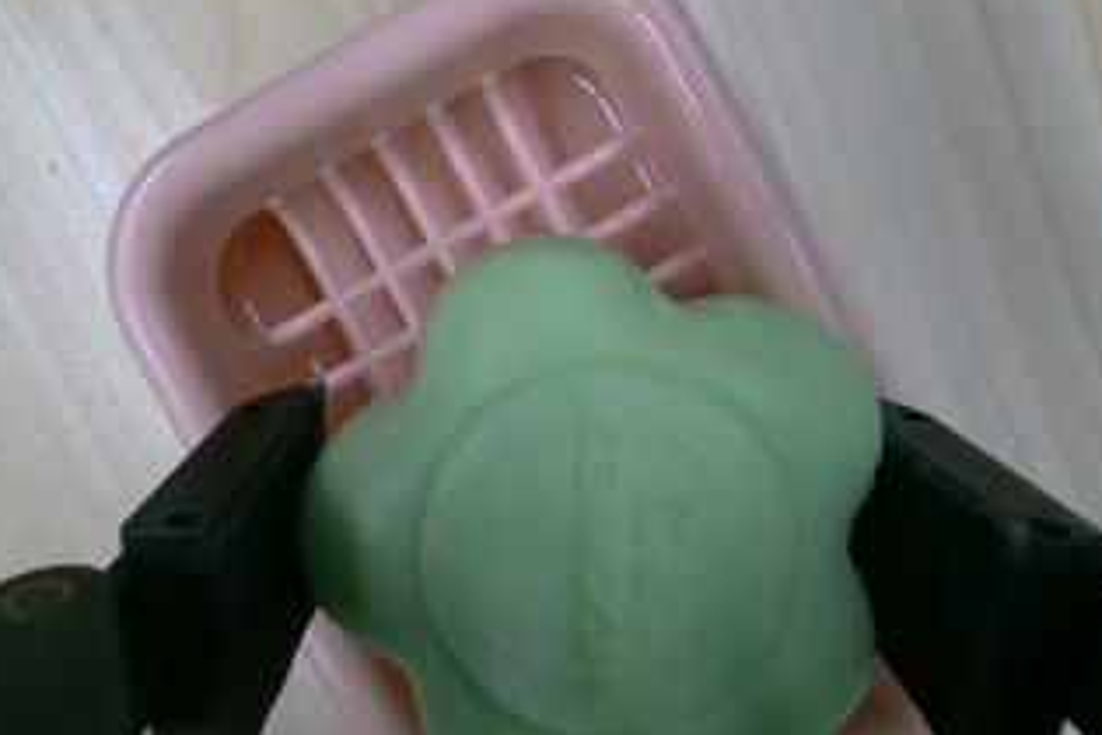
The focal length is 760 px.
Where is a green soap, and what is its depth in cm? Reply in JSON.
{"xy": [582, 509], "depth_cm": 6.7}
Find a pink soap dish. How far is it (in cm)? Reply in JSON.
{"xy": [519, 113], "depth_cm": 11.7}
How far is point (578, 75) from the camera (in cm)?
11.8
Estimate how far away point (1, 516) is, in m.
0.138
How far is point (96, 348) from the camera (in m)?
0.134
